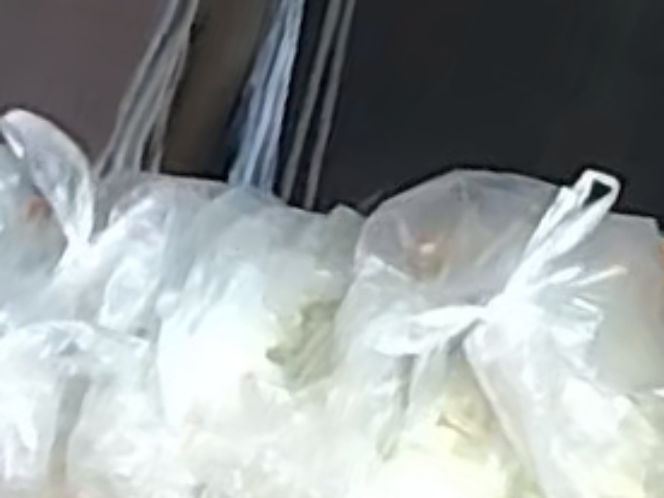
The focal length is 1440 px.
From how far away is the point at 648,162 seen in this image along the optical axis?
5.378 feet

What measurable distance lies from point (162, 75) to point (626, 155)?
0.553 meters

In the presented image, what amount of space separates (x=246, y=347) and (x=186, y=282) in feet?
0.166

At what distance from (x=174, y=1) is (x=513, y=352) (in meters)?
1.117

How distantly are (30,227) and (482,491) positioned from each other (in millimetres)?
338

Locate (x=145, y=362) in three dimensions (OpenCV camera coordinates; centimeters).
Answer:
(-10.7, 6.5, 84.4)

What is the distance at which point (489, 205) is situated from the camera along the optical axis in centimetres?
91.2

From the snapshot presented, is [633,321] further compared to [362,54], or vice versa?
[362,54]

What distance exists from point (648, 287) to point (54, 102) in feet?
3.900

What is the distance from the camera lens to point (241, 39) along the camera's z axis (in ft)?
5.851

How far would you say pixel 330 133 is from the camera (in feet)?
5.377

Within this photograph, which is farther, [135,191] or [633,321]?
[135,191]

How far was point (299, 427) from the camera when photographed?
0.798m

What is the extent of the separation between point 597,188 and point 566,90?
89.9 centimetres

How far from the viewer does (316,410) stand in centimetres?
81.4

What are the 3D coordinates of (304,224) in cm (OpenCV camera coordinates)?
(-1.7, -1.5, 92.6)

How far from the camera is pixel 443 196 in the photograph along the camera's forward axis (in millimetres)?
906

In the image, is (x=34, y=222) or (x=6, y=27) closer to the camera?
(x=34, y=222)

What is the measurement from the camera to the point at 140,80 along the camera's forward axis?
1.717 meters

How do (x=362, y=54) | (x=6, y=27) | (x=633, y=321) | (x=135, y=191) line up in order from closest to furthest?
(x=633, y=321) < (x=135, y=191) < (x=362, y=54) < (x=6, y=27)

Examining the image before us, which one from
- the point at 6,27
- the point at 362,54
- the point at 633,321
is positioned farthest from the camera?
the point at 6,27

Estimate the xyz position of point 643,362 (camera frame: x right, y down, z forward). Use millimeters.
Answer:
(180, 65, 823)

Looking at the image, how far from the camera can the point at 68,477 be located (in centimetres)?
82.5
